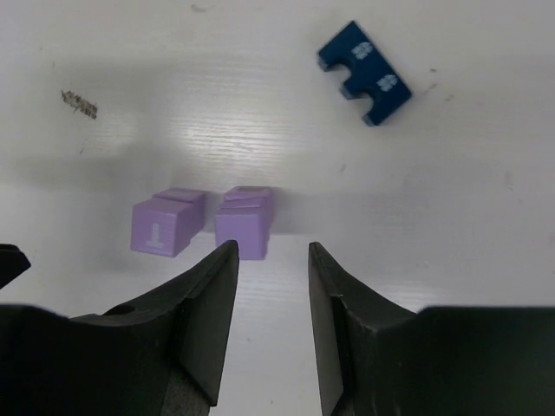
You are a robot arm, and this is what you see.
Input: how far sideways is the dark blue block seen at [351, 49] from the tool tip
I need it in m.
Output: right: 0.045 m
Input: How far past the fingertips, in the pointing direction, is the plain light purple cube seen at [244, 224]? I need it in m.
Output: 0.040 m
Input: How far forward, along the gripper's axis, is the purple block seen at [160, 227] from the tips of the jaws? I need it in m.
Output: 0.041 m
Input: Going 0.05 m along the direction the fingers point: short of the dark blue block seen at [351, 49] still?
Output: yes
